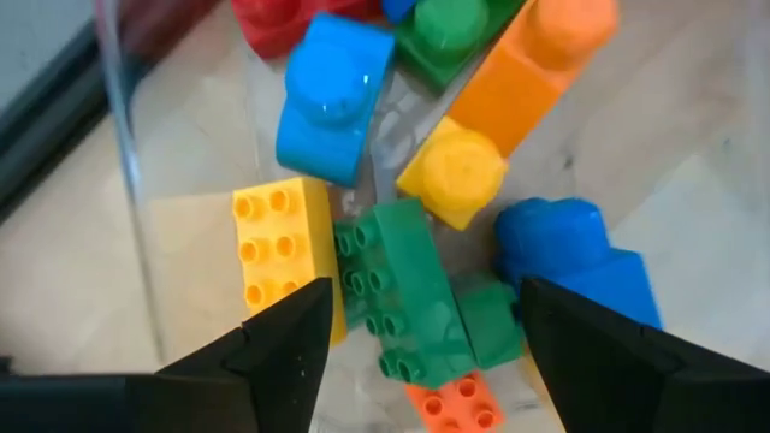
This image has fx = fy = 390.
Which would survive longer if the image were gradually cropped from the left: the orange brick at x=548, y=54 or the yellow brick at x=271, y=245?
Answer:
the orange brick
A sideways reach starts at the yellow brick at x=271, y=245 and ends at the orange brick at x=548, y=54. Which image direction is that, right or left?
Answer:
right
